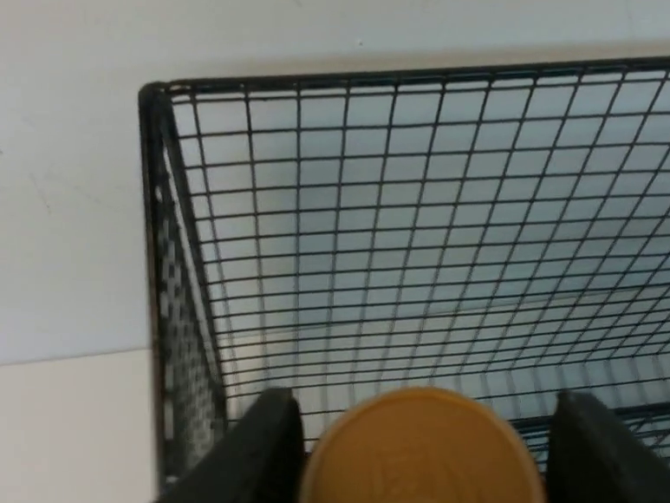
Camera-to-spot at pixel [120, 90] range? Roughly 27.0 centimeters.
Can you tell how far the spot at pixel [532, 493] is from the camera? Roughly 8.9 centimeters.
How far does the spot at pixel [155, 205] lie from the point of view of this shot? Roughly 20.5 centimeters.
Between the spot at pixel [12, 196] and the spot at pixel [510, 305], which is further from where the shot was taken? The spot at pixel [510, 305].
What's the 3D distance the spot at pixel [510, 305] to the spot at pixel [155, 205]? Roughly 26.2 centimeters.
